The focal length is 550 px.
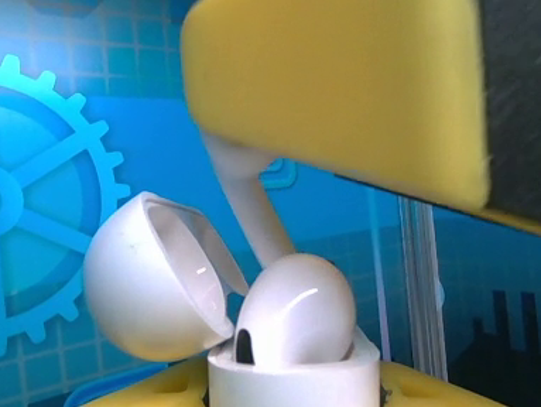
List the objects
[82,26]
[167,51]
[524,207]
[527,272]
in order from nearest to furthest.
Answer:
[524,207], [82,26], [167,51], [527,272]

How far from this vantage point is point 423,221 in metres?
0.86

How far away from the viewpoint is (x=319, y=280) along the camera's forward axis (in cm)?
7.6

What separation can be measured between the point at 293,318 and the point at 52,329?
54.4 cm

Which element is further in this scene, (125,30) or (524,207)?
(125,30)

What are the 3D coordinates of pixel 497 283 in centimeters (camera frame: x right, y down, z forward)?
(32.9, 11.6, 78.5)

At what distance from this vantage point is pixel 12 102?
21.38 inches

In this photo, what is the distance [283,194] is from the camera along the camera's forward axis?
2.434 feet

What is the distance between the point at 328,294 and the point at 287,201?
670 mm

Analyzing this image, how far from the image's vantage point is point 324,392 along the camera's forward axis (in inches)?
2.53

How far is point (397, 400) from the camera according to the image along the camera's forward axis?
0.251 feet

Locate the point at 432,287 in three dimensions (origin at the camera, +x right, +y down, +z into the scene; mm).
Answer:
(256, 132, 859)

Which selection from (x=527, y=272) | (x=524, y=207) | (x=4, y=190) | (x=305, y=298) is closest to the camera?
(x=524, y=207)

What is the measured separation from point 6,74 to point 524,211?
58.3cm

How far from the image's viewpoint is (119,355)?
1.957ft

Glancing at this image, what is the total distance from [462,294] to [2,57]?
690mm

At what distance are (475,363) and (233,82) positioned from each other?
2.845 feet

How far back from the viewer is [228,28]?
0.06 metres

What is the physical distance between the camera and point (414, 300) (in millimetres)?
873

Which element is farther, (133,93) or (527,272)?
(527,272)

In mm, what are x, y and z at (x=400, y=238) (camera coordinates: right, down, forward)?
(208, 55, 874)

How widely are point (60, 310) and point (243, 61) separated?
556 millimetres
